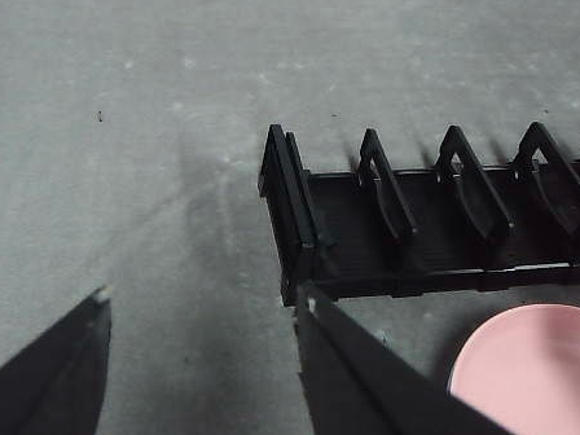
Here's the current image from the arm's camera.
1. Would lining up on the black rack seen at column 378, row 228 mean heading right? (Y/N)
Y
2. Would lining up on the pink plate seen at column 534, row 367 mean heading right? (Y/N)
Y
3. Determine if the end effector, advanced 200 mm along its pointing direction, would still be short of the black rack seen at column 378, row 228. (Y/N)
Y
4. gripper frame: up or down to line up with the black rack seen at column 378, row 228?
down
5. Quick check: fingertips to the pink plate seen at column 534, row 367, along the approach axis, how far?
23.1 cm
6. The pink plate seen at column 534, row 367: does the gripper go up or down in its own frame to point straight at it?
down
